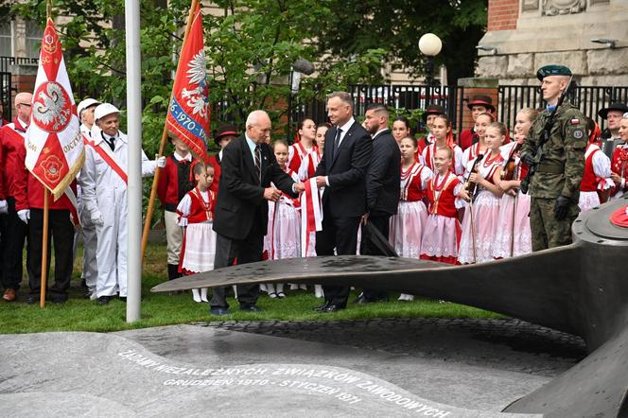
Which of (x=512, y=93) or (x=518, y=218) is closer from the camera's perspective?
(x=518, y=218)

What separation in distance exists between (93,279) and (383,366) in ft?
14.3

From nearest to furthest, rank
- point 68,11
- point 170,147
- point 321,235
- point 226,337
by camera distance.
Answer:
point 226,337
point 321,235
point 170,147
point 68,11

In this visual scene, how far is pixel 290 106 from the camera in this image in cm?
1248

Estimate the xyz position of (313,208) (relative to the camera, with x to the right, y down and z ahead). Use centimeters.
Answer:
(0, 0, 920)

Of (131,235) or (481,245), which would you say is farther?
(481,245)

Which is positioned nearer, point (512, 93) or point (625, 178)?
point (625, 178)

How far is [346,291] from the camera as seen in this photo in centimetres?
916

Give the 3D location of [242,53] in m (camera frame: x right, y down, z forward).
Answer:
(-0.84, -1.83, 11.74)

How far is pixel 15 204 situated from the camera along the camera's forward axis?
977 cm

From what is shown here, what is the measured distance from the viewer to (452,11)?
26172 millimetres

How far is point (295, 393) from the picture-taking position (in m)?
5.71

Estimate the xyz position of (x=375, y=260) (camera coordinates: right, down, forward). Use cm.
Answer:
(46, 38, 744)

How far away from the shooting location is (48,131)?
9.48 metres

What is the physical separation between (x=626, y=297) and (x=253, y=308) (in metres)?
4.09

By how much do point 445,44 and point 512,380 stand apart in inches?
853

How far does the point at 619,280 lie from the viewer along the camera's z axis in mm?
5875

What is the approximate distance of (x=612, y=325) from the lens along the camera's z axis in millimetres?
5941

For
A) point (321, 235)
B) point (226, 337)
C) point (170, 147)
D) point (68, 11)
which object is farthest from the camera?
point (68, 11)

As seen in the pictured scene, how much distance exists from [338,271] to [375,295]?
2.96 meters

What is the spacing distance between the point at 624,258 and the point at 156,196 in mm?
6518

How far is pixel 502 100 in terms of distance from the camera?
619 inches

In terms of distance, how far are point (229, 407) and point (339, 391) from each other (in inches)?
25.0
